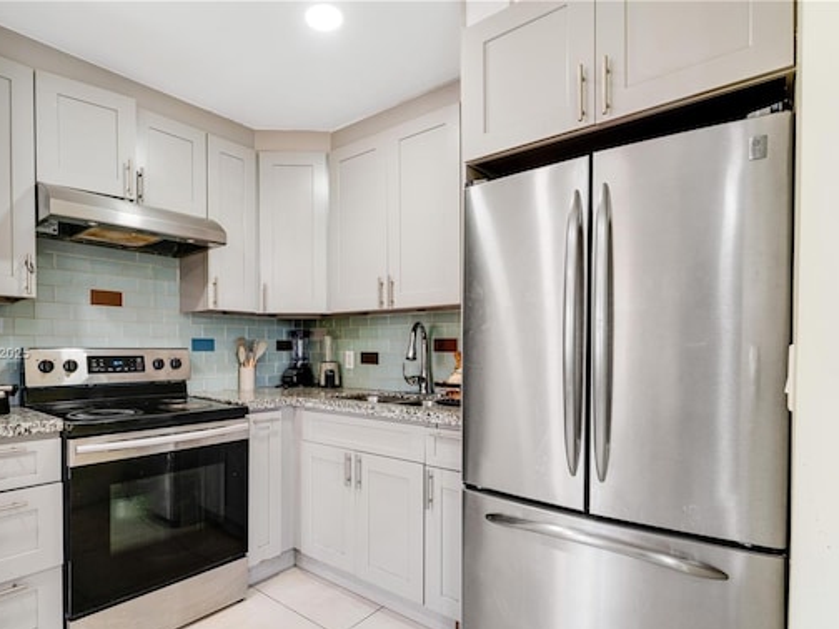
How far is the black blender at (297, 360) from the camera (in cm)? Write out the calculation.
Endpoints: (297, 328), (297, 387)
Real size ~ 39.3 cm
Size in pixels = 387 - 328 = 59 px
Focal length ~ 490 px
Depth = focal length * real size / size in pixels = 490 * 39.3 / 59 = 326.4 cm
